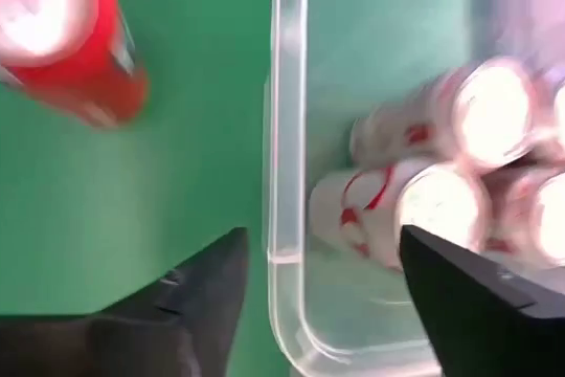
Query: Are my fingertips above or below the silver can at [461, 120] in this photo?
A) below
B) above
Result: A) below
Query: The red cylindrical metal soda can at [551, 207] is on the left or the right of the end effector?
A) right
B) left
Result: A) right
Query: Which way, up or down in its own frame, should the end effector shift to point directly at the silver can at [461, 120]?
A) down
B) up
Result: B) up
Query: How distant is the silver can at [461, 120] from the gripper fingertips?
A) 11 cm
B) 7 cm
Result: A) 11 cm
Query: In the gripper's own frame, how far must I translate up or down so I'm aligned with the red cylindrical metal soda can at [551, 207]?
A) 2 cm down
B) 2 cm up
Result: A) 2 cm down
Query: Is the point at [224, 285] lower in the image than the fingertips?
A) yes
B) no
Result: A) yes
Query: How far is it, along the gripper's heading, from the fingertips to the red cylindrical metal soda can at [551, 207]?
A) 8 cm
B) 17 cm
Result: A) 8 cm
